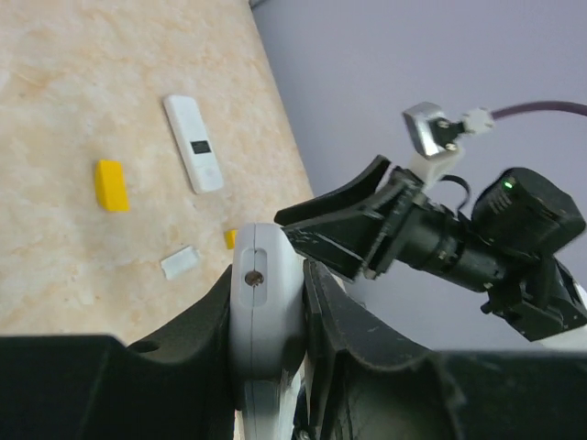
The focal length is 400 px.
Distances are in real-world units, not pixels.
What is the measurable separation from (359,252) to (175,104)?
320mm

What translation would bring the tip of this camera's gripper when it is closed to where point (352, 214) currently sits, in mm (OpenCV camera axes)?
(54, -24, 180)

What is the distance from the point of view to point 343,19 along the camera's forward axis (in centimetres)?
81.7

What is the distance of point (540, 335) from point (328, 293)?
1.108 feet

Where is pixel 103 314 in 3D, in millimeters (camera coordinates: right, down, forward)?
(-177, 88, 359)

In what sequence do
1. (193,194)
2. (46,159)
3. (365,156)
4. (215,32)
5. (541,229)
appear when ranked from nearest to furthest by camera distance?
(541,229), (46,159), (193,194), (215,32), (365,156)

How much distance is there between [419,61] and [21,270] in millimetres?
742

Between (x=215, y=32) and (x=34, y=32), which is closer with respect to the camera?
(x=34, y=32)

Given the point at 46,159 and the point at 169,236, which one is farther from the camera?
the point at 169,236

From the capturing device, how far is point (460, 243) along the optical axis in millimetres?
345

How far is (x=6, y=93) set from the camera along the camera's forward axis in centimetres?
33.4

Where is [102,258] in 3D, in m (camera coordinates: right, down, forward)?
(-0.185, 0.037, 0.374)

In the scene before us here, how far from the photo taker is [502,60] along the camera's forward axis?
2.350 feet

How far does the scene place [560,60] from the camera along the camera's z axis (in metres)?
0.682

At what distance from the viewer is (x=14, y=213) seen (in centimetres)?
31.4

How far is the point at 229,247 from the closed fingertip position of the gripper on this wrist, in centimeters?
40.8

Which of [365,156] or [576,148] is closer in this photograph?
[576,148]

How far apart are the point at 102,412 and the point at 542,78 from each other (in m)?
0.843

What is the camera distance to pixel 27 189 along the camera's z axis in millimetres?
329

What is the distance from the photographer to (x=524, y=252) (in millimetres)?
333

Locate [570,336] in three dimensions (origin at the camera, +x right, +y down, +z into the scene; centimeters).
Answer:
(25.9, 11.0, 37.8)

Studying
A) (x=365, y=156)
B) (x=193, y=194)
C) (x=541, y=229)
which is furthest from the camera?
(x=365, y=156)

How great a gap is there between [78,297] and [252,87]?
52.1 centimetres

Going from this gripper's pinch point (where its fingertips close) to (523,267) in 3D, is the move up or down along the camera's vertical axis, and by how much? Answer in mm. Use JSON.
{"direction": "down", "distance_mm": 22}

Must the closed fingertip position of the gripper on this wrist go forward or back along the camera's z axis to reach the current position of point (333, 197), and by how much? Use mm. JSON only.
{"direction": "forward", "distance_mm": 228}

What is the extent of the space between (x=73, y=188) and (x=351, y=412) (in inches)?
14.80

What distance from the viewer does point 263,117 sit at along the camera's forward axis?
74.1 centimetres
